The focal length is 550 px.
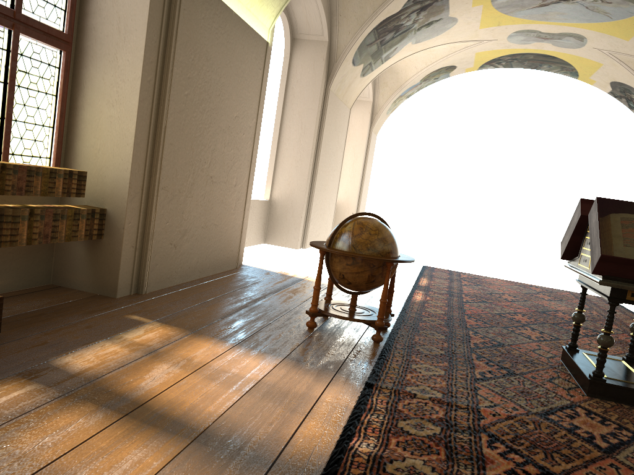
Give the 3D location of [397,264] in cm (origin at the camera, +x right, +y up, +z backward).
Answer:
(94, -19, -647)

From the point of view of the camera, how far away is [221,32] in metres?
7.72

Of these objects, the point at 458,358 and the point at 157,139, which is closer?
the point at 458,358

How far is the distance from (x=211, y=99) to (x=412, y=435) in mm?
5633

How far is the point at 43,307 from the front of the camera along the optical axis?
224 inches

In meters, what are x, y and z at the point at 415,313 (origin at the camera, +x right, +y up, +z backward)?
(1.46, -0.96, -8.14)

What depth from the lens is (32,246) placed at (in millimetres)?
6277

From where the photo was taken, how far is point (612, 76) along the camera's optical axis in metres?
19.2

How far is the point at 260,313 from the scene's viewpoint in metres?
6.79

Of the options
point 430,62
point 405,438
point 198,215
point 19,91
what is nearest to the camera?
point 405,438

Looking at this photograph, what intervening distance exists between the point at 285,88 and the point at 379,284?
28.8 feet

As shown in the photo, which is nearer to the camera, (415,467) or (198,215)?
(415,467)

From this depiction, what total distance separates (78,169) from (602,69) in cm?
1864

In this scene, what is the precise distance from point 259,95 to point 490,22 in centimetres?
1009

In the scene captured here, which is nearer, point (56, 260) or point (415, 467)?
point (415, 467)

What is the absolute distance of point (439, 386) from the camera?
197 inches

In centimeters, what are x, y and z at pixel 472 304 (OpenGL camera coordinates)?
(273, -99, -967)

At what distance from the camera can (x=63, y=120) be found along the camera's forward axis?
630 centimetres

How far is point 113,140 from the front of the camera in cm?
635

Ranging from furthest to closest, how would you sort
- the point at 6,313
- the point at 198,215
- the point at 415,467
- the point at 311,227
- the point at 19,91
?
the point at 311,227 → the point at 198,215 → the point at 19,91 → the point at 6,313 → the point at 415,467

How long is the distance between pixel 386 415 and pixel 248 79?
255 inches

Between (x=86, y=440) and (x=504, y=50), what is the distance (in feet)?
65.0

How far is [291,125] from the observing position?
1392cm
